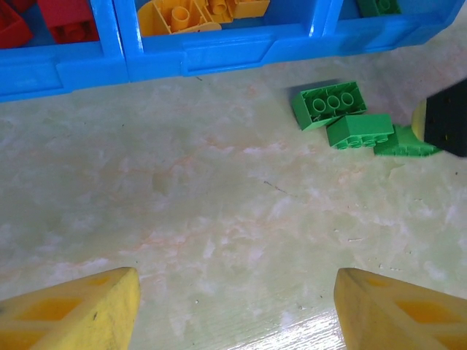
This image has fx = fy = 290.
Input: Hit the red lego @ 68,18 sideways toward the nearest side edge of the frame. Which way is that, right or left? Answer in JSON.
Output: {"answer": "left"}
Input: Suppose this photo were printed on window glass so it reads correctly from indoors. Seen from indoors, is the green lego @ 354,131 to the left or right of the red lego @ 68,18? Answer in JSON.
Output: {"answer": "right"}
